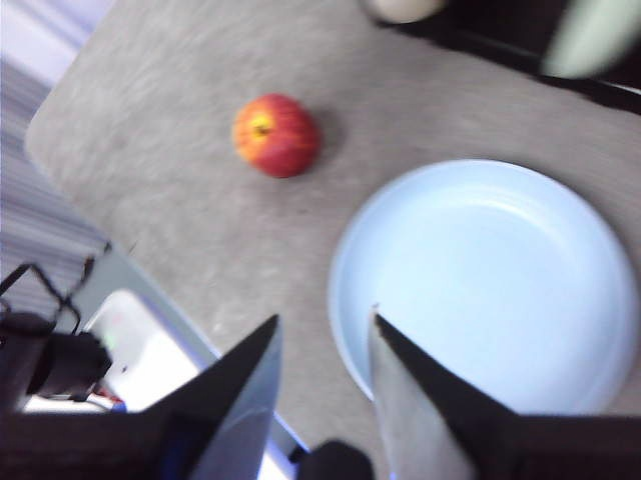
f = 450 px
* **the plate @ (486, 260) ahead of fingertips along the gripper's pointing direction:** 190 millimeters
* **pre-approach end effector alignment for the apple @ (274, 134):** left by 44 millimeters / up by 17 millimeters
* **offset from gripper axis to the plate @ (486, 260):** right by 117 millimeters / down by 64 millimeters
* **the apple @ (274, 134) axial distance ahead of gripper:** 271 millimeters
